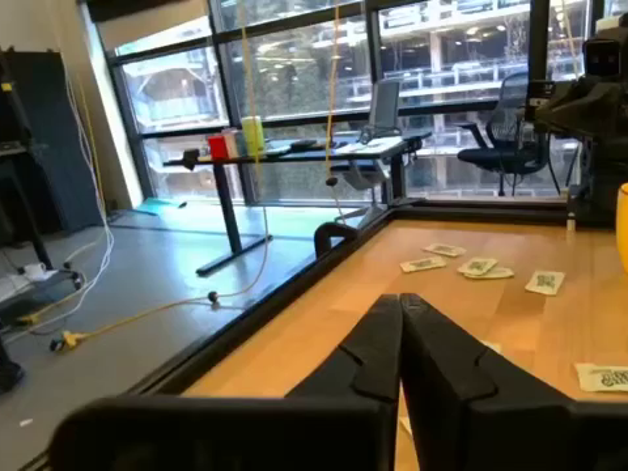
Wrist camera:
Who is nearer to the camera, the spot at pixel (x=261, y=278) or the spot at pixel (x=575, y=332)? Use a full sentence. For the spot at pixel (x=261, y=278) versus the spot at pixel (x=575, y=332), closer to the camera is the spot at pixel (x=575, y=332).
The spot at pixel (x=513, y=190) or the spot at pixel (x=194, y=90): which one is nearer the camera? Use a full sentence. Out of the spot at pixel (x=513, y=190) and the spot at pixel (x=194, y=90), closest to the camera is the spot at pixel (x=513, y=190).
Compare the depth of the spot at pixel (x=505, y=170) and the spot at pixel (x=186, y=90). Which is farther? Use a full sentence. Out of the spot at pixel (x=505, y=170) and the spot at pixel (x=186, y=90), the one further from the camera is the spot at pixel (x=186, y=90).
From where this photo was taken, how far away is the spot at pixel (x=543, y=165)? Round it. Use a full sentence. The camera is separated from the spot at pixel (x=543, y=165) by 260 cm.
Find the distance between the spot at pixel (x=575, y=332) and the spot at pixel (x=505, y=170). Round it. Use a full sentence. The distance of the spot at pixel (x=575, y=332) from the spot at pixel (x=505, y=170) is about 266 cm.
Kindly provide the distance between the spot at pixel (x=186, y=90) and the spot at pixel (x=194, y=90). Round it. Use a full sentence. As the crow flies, the spot at pixel (x=186, y=90) to the spot at pixel (x=194, y=90) is 10 cm.
